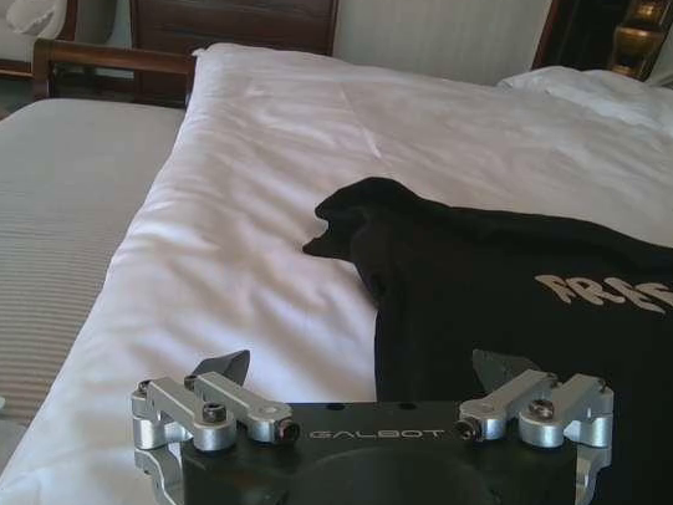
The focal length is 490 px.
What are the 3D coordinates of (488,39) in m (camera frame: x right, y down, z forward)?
(1.094, -1.538, 3.512)

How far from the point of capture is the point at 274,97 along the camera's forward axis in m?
0.99

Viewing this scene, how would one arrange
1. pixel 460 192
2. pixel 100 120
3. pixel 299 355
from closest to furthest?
pixel 299 355 < pixel 460 192 < pixel 100 120

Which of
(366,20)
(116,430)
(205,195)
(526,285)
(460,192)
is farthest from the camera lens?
(366,20)

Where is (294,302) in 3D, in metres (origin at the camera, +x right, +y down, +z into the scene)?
(-0.033, 0.039, 0.380)

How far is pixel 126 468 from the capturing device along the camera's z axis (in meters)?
0.25

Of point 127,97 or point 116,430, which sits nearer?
point 116,430

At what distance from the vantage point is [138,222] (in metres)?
0.51

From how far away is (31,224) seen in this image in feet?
2.54

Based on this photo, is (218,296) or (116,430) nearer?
(116,430)

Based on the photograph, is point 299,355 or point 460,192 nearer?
point 299,355

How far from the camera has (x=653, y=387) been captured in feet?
1.10

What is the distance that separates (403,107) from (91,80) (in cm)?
269.6

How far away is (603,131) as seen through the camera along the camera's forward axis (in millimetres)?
1072

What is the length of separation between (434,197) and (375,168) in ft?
0.36

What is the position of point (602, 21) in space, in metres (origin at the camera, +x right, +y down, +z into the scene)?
(1.799, -1.560, 3.282)

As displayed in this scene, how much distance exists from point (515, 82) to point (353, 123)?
125.5cm

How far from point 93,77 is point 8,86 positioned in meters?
0.50

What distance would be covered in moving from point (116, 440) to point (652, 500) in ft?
0.95

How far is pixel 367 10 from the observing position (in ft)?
10.84

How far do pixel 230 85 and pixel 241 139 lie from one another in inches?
15.66

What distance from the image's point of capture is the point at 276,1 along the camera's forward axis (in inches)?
108.82

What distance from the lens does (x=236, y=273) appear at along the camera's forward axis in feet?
1.33
